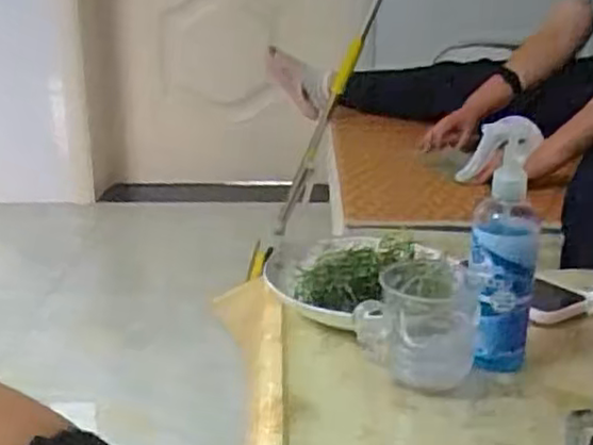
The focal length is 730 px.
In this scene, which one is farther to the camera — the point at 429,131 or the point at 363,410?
the point at 429,131

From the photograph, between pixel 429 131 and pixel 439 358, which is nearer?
pixel 439 358

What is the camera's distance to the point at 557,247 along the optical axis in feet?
3.869

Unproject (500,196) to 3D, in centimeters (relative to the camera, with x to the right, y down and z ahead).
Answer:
(16.5, -2.1, 59.8)

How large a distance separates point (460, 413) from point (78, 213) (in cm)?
207.5

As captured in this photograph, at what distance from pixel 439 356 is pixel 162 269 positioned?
144.4 cm

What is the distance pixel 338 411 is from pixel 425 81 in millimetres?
1533

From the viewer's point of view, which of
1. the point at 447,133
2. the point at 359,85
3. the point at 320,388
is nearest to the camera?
the point at 320,388

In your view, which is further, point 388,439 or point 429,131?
point 429,131

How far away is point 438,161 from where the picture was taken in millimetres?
1447

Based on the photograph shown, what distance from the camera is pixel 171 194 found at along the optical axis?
9.507ft

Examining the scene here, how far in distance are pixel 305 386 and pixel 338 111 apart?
1.256m

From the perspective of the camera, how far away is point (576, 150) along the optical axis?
134.5 centimetres

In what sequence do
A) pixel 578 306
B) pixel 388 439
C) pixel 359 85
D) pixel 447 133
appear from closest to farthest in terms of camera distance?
pixel 388 439
pixel 578 306
pixel 447 133
pixel 359 85

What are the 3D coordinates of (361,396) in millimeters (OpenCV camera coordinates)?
(52, 141, 593)

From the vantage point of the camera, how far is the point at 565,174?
4.156 feet

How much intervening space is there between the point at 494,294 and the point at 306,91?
1.518m

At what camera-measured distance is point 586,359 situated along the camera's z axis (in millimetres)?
653

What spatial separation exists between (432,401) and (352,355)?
0.095m

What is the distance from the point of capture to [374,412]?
570 millimetres

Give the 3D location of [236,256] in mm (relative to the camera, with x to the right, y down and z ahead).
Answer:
(-160, 90, 1953)

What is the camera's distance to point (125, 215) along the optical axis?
2402mm

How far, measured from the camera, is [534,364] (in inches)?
25.23
